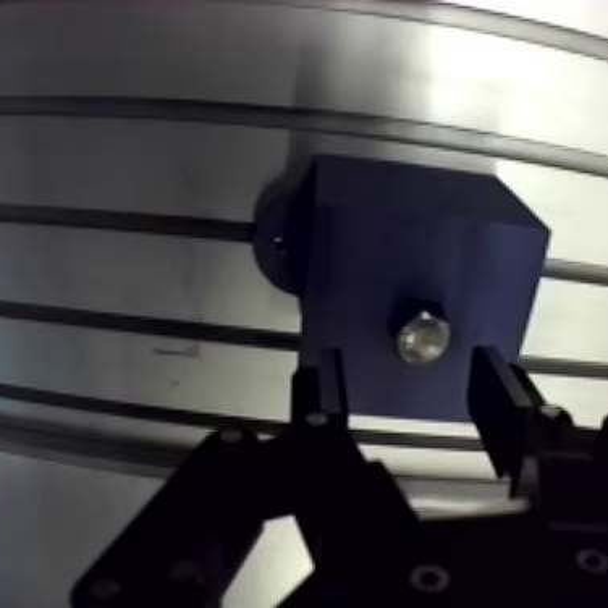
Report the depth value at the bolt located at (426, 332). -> 7.4 in
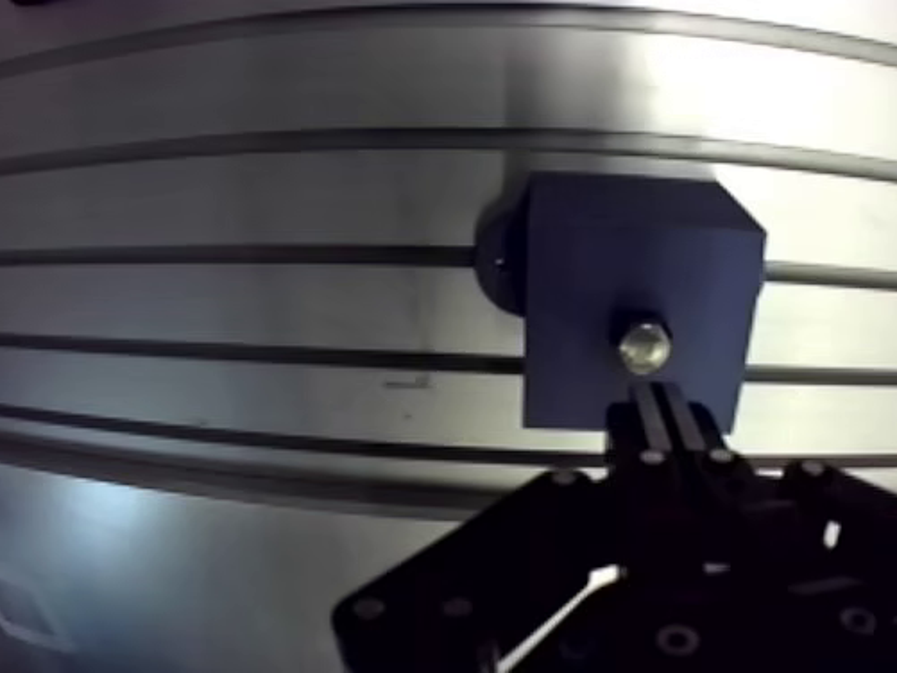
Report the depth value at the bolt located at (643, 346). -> 8.3 in
